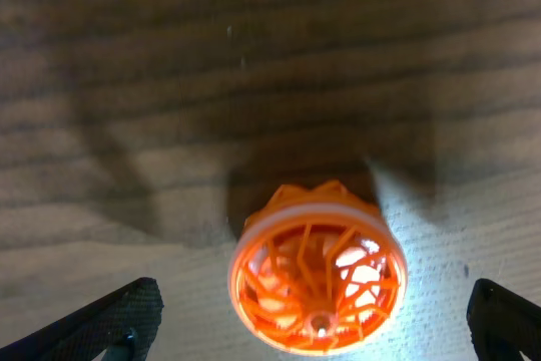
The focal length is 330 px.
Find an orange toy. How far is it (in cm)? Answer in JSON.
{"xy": [319, 269], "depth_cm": 8.8}
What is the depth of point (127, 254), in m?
0.12
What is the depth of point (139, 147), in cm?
10.1
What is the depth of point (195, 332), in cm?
12.9
